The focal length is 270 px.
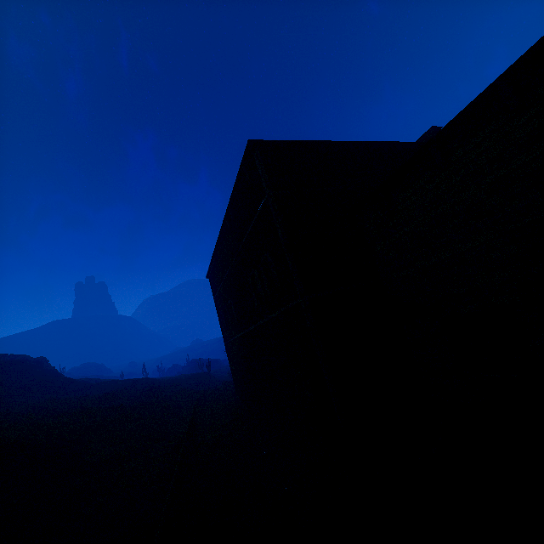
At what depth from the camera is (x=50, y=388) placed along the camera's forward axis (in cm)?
3606

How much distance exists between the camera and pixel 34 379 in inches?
1506

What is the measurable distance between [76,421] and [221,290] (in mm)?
12911

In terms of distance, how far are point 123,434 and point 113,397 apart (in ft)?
54.9

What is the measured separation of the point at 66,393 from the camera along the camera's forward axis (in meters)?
36.1

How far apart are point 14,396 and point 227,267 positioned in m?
34.8

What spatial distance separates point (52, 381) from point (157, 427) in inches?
1145

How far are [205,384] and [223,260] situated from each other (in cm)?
3334

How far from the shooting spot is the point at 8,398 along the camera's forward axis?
103 ft

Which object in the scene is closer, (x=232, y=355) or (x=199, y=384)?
(x=232, y=355)

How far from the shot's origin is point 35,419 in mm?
19031

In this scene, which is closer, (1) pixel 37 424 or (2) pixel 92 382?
(1) pixel 37 424

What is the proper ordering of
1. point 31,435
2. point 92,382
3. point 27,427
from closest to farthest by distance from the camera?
1. point 31,435
2. point 27,427
3. point 92,382

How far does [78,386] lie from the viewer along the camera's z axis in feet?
132

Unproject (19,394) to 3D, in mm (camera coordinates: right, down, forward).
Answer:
(-30519, 14873, 32938)

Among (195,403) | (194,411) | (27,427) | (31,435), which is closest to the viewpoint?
(31,435)

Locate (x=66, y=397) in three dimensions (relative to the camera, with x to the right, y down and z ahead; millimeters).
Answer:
(-26060, 15917, 34531)

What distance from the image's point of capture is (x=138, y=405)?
24.4m

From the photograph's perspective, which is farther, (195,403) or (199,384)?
(199,384)

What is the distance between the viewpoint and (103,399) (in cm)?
3048

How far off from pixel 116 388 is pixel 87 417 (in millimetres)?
23446

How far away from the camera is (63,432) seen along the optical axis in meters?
15.9

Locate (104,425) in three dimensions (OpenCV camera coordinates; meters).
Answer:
(-11.37, 10.44, 18.52)
